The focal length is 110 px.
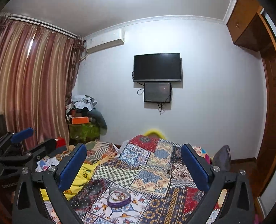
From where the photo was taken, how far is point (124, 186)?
44.7cm

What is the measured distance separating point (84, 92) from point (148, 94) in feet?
4.41

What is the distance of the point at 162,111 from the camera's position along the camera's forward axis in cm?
164.1

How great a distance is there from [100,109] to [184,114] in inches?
56.89

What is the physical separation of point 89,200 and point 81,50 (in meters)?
2.63

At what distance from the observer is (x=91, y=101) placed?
178.1 cm

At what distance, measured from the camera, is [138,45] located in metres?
1.67

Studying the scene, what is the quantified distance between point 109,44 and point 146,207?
2.28m

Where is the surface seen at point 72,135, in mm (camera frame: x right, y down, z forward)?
(-1131, 415, 1685)

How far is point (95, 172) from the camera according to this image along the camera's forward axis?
0.56 metres

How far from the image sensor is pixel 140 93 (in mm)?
1729

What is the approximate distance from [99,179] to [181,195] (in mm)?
409

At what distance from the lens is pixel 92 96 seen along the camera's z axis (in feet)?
6.68

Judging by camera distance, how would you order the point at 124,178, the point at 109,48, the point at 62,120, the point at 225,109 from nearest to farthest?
the point at 124,178, the point at 225,109, the point at 62,120, the point at 109,48

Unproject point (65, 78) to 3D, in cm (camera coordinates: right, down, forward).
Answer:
(-140.6, -65.9, 178.3)

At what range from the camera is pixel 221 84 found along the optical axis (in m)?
1.29

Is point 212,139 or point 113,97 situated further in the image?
point 113,97

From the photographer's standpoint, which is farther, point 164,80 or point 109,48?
point 109,48

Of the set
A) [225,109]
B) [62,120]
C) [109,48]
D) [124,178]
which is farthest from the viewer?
[109,48]

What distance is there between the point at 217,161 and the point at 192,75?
51.25 inches

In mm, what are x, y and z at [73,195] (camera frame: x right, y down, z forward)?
(-334, 447, 391)

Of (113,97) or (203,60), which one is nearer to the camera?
(203,60)

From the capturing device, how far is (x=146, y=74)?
1.60 meters
